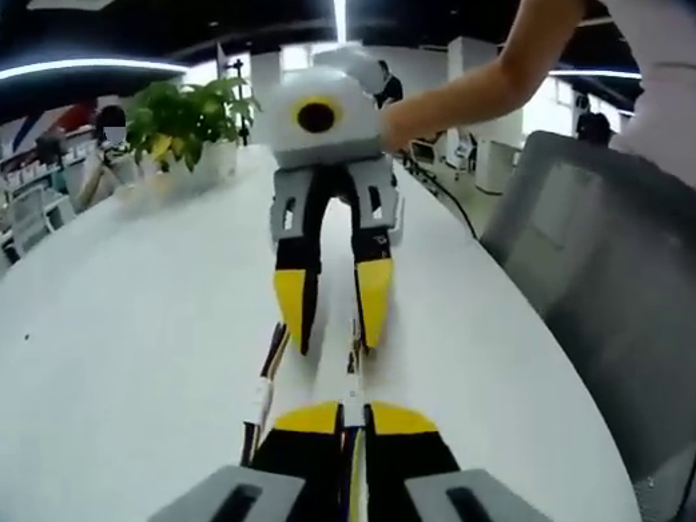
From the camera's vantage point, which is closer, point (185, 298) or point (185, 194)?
point (185, 298)

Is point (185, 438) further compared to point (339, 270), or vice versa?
point (339, 270)

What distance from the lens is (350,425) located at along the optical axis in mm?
106

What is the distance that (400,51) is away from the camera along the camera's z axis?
4.45 metres

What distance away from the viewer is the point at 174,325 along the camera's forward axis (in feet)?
0.71

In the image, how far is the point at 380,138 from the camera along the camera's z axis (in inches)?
7.03

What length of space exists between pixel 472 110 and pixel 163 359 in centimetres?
40.7

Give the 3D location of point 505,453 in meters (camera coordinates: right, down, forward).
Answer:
(0.088, 0.107, 0.112)

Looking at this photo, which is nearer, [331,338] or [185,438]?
[185,438]

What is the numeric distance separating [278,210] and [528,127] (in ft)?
18.16

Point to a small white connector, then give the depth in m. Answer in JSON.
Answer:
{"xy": [261, 402], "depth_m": 0.148}

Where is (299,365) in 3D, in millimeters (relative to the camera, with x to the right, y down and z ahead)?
(-33, 71, 182)

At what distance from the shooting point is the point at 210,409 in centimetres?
14.6

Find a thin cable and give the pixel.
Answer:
[352,367]

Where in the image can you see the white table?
(106,382)

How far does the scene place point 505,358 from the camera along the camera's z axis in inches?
6.85

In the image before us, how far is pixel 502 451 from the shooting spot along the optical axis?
0.371ft

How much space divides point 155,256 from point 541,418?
1.509 feet

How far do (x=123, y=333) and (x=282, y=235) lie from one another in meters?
0.20

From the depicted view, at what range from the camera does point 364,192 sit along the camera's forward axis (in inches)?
7.15
